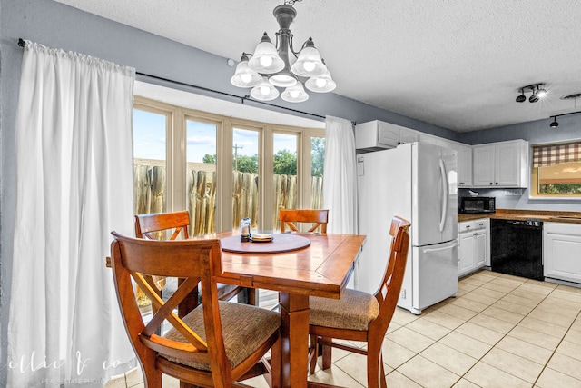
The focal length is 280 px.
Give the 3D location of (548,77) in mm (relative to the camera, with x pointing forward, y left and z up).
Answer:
(2758, -2548, 1147)

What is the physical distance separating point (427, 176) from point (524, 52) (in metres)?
1.24

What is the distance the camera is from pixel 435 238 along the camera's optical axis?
2.93 m

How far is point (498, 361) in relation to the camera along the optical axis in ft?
6.58

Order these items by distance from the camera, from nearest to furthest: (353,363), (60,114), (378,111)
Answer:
(60,114) < (353,363) < (378,111)

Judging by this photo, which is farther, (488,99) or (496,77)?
(488,99)

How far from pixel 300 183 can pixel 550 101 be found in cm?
330

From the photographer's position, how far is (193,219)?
9.25 feet

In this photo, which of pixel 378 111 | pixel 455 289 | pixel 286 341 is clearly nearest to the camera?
pixel 286 341

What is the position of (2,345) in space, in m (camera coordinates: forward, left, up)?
(1.58, 1.63, -0.86)

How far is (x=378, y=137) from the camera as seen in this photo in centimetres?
325

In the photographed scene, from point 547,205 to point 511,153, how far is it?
967mm

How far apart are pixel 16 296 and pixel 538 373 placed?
10.7 ft

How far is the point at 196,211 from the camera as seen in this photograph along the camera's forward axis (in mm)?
2830

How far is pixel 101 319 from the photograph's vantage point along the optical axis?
5.87 ft

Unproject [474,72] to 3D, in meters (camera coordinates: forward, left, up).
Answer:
(2.69, -1.77, 1.17)

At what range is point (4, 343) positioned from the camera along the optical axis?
159 cm

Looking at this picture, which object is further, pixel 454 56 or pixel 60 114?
pixel 454 56

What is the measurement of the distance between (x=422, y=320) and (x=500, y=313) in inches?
32.9

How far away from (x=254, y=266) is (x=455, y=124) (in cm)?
479

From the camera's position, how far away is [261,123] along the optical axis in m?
3.21

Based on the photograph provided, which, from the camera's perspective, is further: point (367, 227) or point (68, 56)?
point (367, 227)

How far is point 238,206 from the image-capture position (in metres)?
3.09
